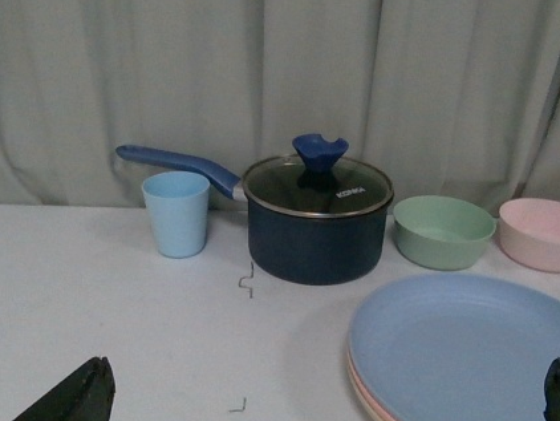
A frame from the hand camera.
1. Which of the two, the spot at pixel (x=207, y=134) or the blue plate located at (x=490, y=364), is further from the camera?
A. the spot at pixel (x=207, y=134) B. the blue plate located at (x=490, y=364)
A
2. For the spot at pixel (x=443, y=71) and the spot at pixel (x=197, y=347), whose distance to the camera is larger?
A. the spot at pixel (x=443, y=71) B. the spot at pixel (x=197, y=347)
A
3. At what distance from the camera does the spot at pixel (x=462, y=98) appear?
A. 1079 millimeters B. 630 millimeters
B
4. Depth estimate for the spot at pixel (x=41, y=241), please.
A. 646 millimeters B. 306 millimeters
A
